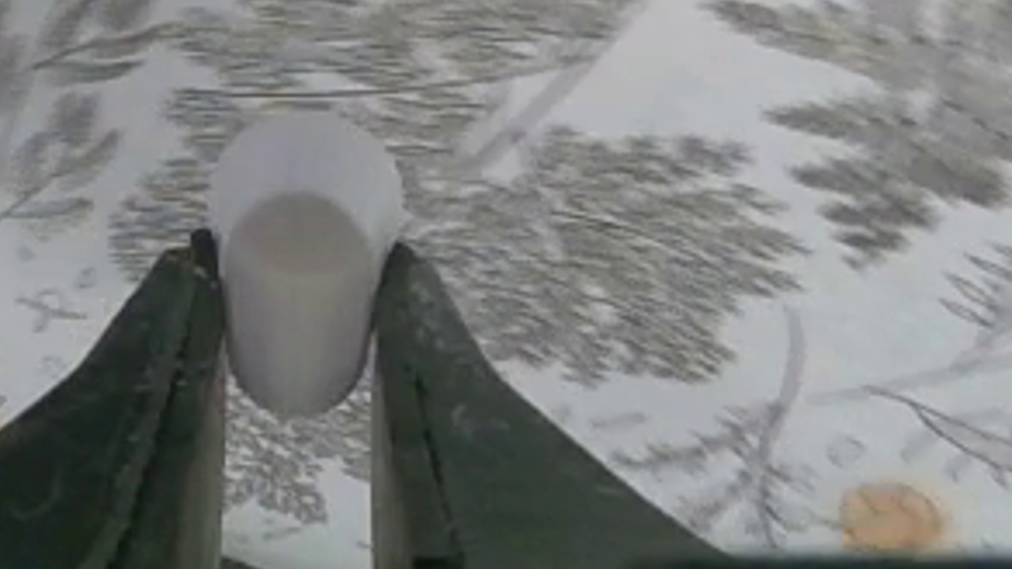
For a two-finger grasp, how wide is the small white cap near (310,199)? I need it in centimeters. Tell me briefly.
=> For the small white cap near (310,199), the width is 1.4 cm.
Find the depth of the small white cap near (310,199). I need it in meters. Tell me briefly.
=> The z-distance from the camera to the small white cap near (310,199) is 0.135 m.
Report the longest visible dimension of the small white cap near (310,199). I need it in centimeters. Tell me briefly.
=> Lengthwise, the small white cap near (310,199) comes in at around 2.9 cm.
